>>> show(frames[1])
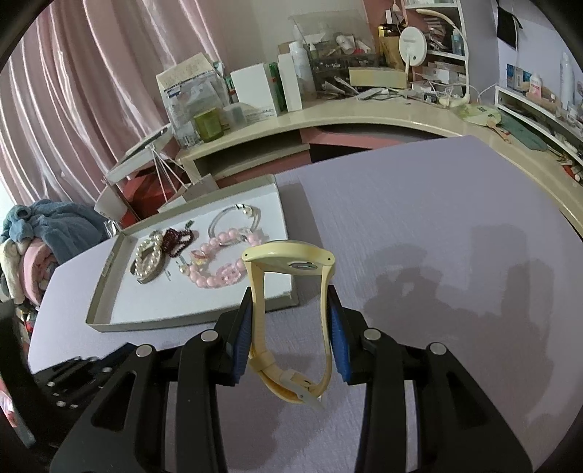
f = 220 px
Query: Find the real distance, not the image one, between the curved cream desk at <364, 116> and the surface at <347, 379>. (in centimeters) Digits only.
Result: 61.5
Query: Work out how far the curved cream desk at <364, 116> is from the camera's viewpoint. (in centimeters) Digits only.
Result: 52.0
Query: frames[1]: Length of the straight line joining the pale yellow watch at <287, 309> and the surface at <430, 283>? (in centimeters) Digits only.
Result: 13.4
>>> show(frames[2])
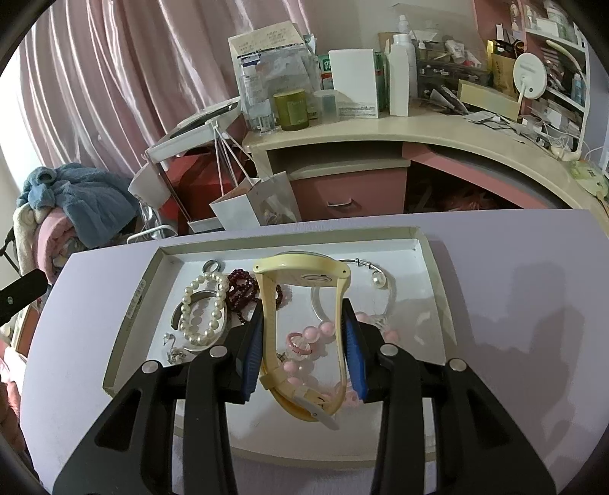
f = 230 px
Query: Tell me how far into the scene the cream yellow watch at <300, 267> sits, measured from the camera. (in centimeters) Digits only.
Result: 10.6
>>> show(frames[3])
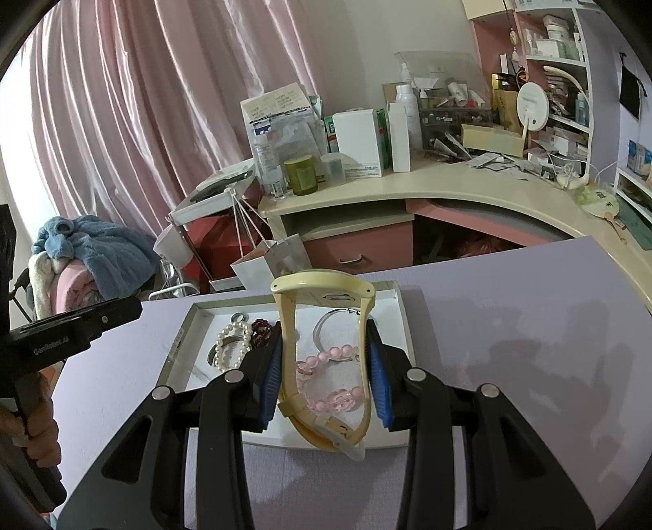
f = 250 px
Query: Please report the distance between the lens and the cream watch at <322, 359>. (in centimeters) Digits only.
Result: 25.2
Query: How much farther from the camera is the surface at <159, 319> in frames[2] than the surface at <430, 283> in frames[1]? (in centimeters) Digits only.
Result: 4.2
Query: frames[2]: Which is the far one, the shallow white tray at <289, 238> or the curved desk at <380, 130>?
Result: curved desk
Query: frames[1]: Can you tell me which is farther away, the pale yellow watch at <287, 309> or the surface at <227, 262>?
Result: surface at <227, 262>
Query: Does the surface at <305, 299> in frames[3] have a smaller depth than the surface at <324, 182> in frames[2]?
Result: Yes.
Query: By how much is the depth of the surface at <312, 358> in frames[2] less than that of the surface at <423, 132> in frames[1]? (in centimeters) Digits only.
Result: 32.6
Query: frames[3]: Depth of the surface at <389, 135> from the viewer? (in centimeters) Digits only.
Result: 60.2
